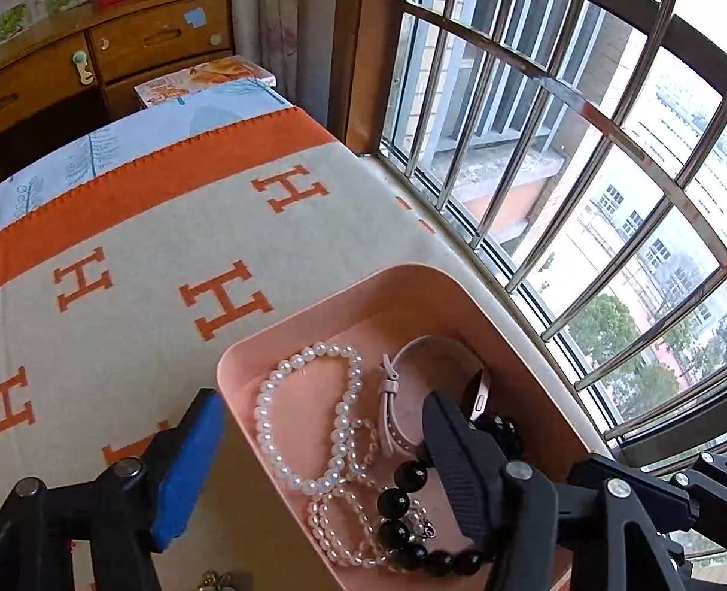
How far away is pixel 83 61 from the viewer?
512 millimetres

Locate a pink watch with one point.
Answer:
(399, 394)

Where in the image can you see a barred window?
(620,136)

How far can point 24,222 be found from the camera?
0.738 ft

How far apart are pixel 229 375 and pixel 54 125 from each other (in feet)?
2.967

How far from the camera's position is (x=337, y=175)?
11.49 inches

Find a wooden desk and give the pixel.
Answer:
(22, 94)

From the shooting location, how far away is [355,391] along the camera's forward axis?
0.192 metres

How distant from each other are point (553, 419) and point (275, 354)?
0.482 ft

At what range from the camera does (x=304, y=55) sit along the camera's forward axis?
78.6 centimetres

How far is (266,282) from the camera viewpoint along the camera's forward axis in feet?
0.747

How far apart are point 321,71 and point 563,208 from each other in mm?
626

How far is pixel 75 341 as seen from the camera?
182mm

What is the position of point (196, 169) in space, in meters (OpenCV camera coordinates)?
(-0.140, -0.110, 0.278)

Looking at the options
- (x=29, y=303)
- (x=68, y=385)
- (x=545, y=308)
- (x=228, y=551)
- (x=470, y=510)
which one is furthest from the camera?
(x=545, y=308)

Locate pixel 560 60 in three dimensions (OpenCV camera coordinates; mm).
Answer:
(292, -329, 390)

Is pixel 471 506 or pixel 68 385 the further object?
pixel 68 385

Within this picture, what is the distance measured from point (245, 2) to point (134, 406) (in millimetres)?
883

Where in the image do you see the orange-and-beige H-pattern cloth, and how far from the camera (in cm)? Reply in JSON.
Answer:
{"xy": [112, 268], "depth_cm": 21.5}

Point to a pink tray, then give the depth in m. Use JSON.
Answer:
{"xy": [361, 321], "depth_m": 0.216}

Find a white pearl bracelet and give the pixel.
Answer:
[303, 412]

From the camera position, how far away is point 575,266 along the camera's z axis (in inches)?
21.05

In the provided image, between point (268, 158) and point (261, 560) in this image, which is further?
point (268, 158)
